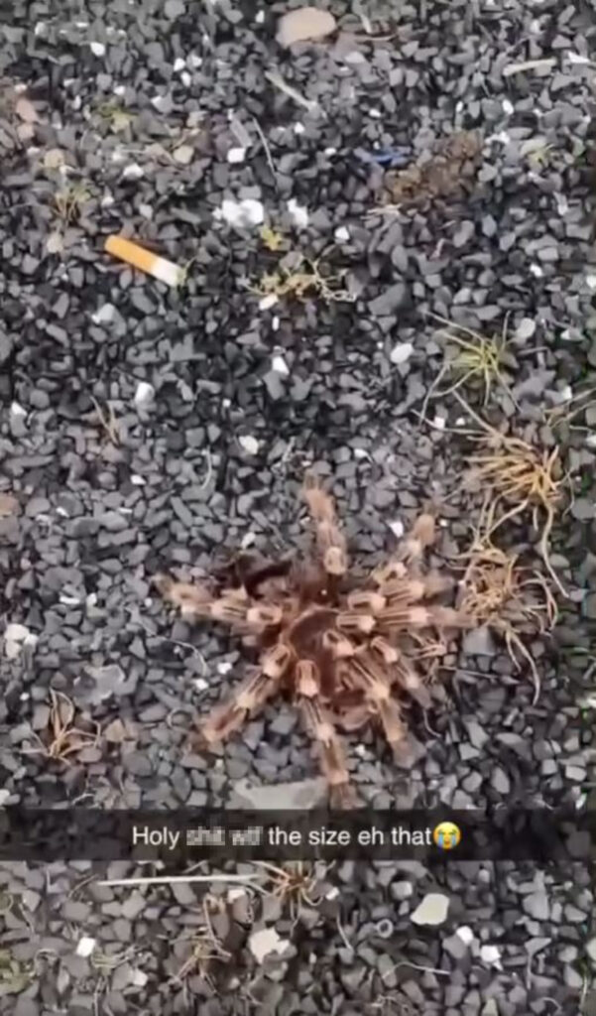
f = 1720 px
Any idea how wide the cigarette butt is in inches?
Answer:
It measures about 0.3 inches.
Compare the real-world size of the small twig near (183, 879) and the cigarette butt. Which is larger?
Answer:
I'd go with the small twig.
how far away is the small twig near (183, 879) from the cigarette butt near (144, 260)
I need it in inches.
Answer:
approx 8.6 inches
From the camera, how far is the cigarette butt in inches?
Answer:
It's 24.0 inches away.
